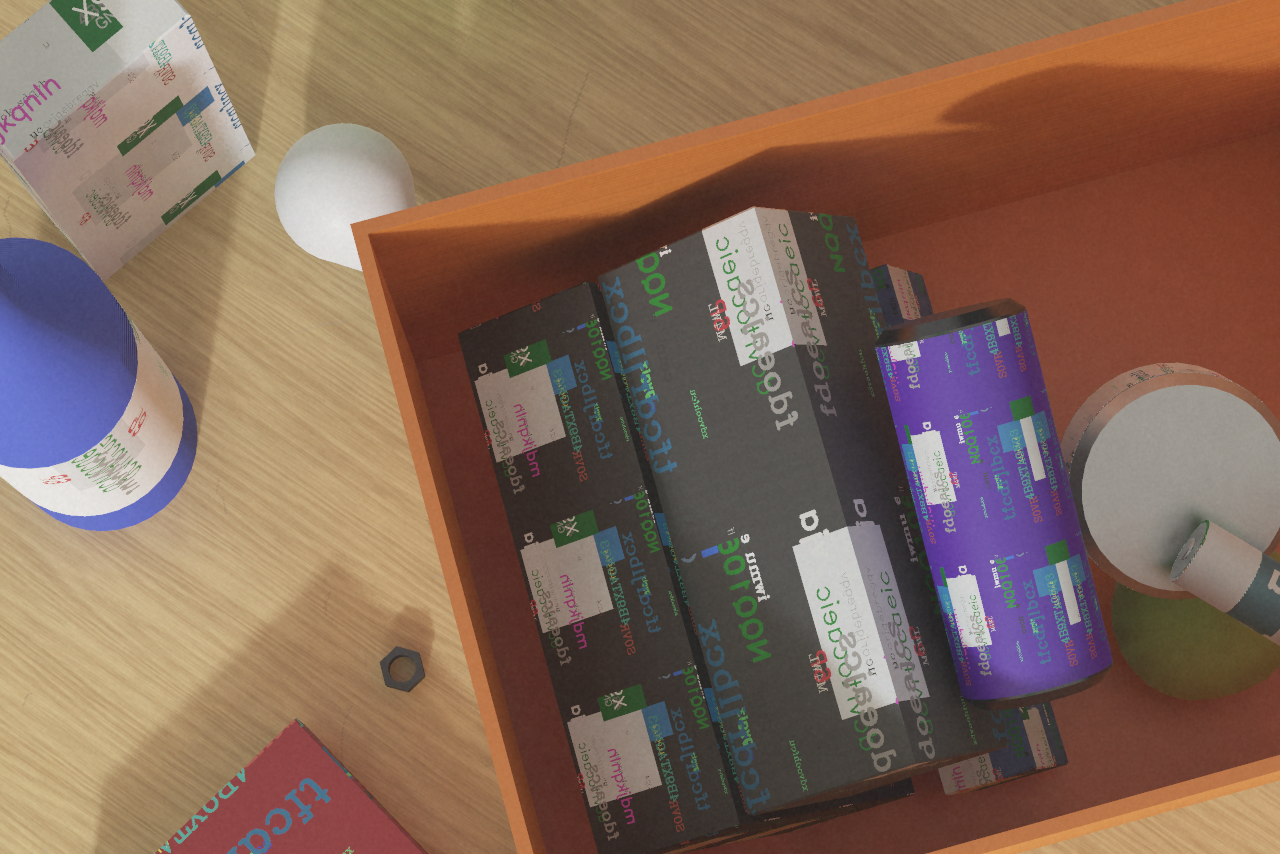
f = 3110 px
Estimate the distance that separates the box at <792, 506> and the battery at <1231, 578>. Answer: ~6.7 inches
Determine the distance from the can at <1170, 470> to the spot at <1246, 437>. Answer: ~1.2 inches
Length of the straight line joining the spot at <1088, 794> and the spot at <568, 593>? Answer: ~10.1 inches
